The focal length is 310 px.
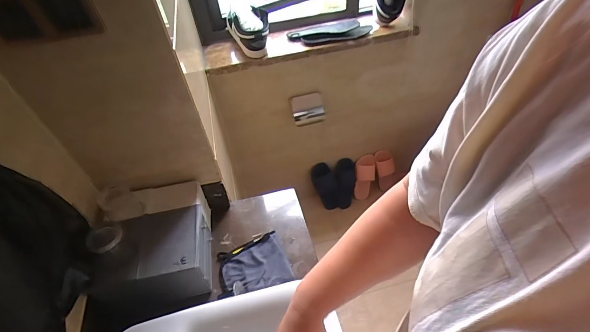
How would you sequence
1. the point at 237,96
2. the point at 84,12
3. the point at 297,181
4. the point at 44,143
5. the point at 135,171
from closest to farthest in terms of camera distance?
the point at 84,12 < the point at 44,143 < the point at 135,171 < the point at 237,96 < the point at 297,181

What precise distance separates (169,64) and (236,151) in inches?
34.63

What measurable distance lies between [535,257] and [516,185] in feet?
0.150

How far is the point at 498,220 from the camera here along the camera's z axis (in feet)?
0.635

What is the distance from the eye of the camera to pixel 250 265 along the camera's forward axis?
0.797 m

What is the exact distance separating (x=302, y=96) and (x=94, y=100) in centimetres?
85.1

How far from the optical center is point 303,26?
1.223 m

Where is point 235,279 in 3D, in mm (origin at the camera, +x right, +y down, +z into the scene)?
(-146, 281, 772)

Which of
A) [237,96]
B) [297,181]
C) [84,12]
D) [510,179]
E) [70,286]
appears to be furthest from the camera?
[297,181]

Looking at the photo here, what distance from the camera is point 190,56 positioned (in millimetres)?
1066

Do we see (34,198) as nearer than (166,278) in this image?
Yes

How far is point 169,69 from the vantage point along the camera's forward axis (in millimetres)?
606

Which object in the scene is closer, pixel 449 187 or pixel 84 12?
pixel 449 187

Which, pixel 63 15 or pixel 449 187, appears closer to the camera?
pixel 449 187

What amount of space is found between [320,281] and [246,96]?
0.954 meters

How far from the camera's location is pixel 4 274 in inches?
17.09

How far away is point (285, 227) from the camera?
887mm

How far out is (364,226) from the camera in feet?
1.322

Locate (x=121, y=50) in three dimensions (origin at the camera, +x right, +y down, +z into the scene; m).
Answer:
(-0.305, -0.204, 0.551)

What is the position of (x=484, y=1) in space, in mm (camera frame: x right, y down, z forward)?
(751, -654, 1243)

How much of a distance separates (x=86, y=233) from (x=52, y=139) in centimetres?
21.4

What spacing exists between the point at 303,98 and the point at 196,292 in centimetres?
87.9

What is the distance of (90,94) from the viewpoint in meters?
0.600
